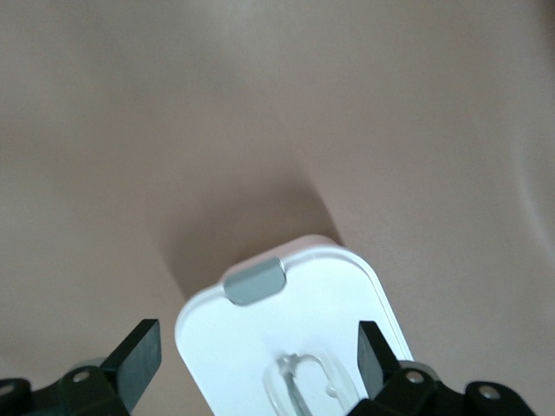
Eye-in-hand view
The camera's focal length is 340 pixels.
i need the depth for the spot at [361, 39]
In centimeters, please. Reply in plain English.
44 cm, roughly.
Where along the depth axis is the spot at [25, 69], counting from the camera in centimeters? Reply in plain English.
Looks like 46 cm.
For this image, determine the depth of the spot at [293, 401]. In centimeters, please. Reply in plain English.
It's about 39 cm away.
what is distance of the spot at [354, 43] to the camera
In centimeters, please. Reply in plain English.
I'd estimate 44 cm.
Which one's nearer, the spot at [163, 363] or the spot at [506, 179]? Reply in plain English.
The spot at [506, 179], I think.
